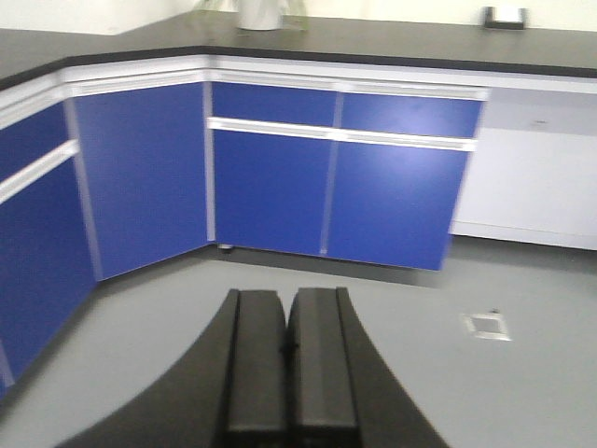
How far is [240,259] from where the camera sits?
1.671 metres

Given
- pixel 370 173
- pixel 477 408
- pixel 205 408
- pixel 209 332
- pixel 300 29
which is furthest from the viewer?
pixel 300 29

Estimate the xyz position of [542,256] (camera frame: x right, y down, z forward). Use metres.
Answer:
(0.983, 0.201, 1.789)

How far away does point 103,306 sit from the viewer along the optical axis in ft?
4.663

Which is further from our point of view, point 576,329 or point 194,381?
point 576,329

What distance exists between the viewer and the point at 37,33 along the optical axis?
52.12 inches

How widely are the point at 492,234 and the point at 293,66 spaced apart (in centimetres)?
109.2

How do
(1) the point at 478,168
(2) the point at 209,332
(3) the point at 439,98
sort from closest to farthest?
(2) the point at 209,332, (3) the point at 439,98, (1) the point at 478,168

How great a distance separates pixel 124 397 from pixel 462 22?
5.695 feet

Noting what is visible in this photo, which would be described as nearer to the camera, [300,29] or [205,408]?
[205,408]

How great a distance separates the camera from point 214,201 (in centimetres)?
152.1

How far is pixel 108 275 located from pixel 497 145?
138.8 cm

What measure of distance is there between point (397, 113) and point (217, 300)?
2.601 ft

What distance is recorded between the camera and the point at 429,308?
4.889 ft

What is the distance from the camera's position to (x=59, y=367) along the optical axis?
3.980 feet

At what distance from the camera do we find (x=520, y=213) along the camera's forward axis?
1766mm

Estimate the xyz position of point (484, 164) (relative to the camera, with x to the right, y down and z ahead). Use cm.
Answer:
(72.1, -14.4, 169.6)

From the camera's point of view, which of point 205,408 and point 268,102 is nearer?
point 205,408

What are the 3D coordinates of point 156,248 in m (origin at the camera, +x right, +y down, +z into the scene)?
(-0.423, 0.144, 1.484)

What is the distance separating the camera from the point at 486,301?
1.537m

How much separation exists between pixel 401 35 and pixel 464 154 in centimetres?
46.2

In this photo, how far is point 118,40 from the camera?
1.268m

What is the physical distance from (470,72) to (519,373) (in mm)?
822
